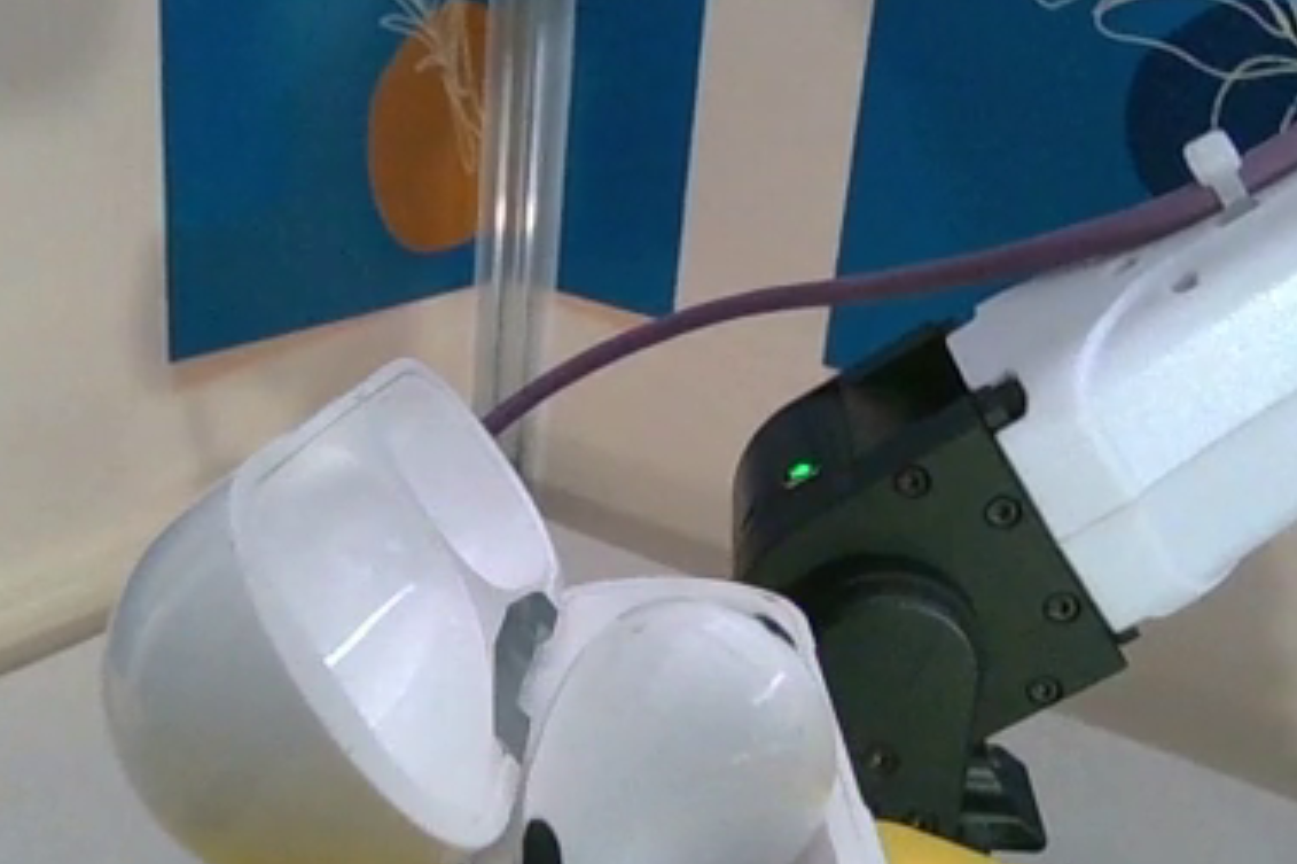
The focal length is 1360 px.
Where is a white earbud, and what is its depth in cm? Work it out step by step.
Position in the image: (686, 748)
Edge pixels: (528, 767), (837, 767)
Apparent span = 837 − 528 = 309 px
Physical span ≈ 1.6 cm
Distance from the camera = focal length × physical span ÷ apparent span = 1360 × 1.6 ÷ 309 = 7.0 cm
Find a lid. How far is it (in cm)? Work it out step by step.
Position in the image: (304, 638)
Edge pixels: (228, 484), (473, 851)
Apparent span = √((473 − 228)² + (851 − 484)²) = 441 px
Physical span ≈ 2.2 cm
Distance from the camera = focal length × physical span ÷ apparent span = 1360 × 2.2 ÷ 441 = 6.8 cm
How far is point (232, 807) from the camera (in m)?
0.065
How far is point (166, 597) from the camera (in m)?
0.065
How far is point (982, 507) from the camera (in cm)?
23.9
